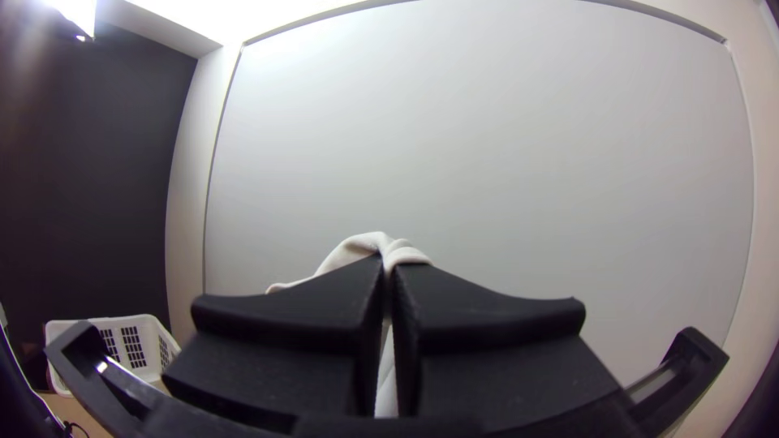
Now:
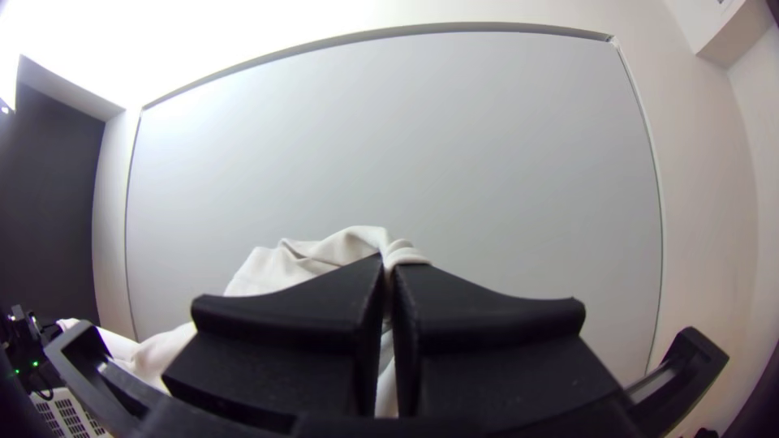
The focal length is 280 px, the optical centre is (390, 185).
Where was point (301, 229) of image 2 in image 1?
[435, 182]
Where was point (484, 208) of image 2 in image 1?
[620, 188]
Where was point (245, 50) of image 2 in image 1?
out of view
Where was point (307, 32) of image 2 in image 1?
out of view
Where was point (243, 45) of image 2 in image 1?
out of view
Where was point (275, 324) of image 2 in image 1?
on the gripper
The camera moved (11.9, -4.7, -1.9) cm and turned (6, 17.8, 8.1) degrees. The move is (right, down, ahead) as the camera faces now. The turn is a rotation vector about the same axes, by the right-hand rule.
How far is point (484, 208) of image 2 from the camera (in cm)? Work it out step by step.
In image 1: (620, 188)
Lens distortion: too large to triangulate
Depth ≈ 56.7 cm
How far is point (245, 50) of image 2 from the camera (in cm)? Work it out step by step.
In image 1: out of view, so can't triangulate
Depth ≈ 75.4 cm
